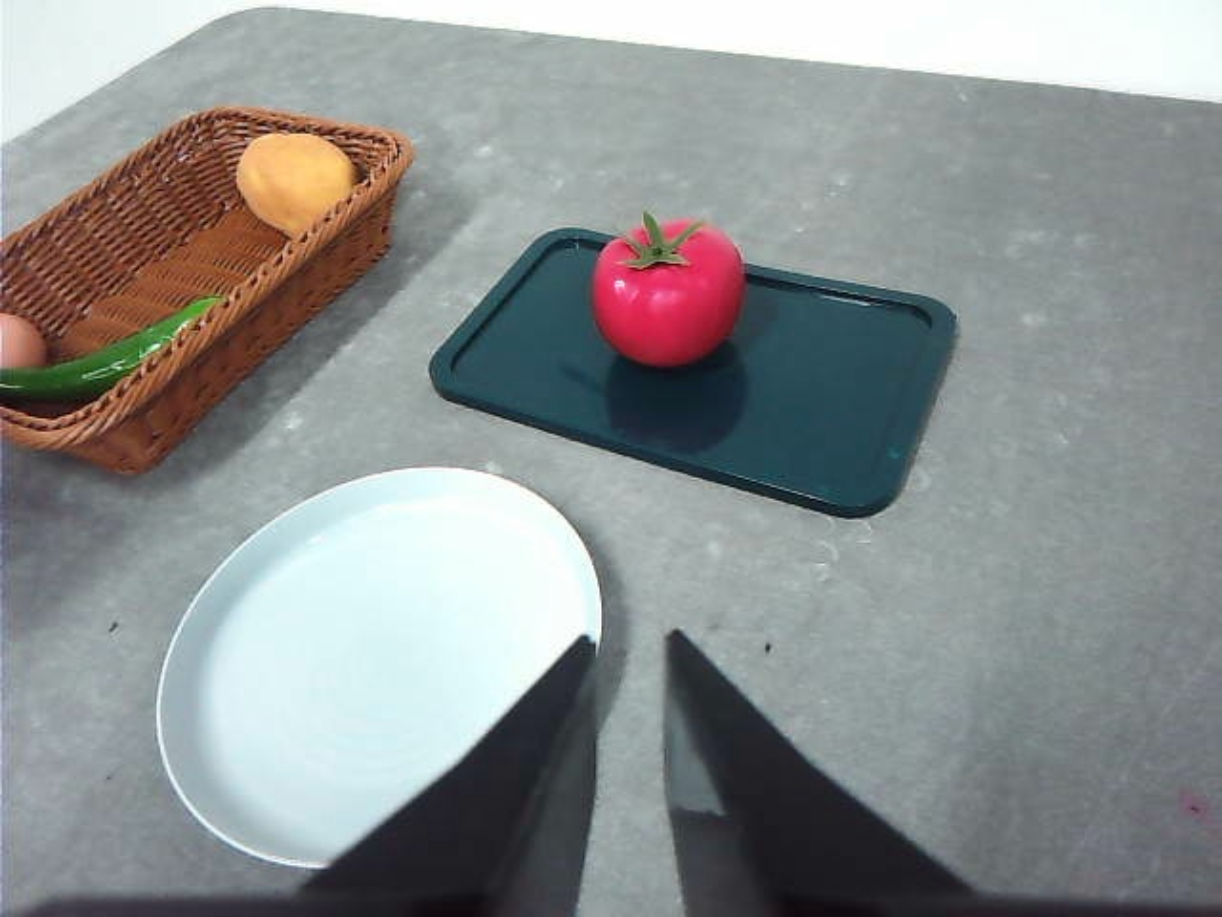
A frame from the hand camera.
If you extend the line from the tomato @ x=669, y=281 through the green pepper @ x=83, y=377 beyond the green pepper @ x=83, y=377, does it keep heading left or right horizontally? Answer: Left.
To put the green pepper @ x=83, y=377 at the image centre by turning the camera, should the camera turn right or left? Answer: Left.
